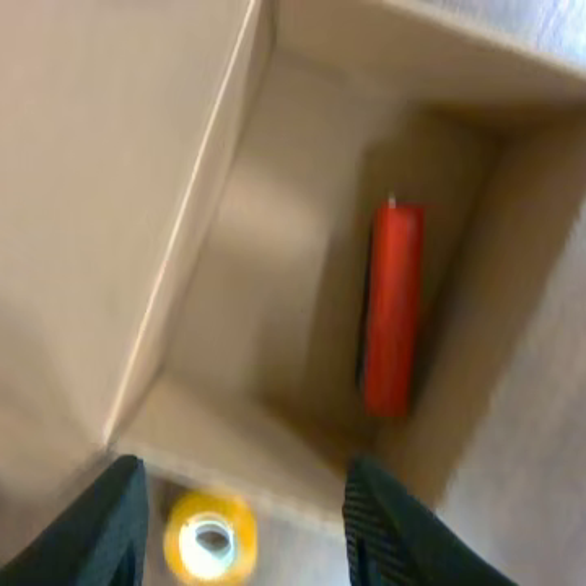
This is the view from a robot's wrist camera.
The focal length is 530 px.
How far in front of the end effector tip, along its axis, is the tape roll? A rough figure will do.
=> About 145 mm
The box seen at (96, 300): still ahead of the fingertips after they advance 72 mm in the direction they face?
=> Yes
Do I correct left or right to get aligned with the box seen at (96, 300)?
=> Left
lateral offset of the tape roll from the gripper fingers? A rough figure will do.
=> Left: 22 mm
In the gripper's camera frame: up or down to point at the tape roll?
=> Down
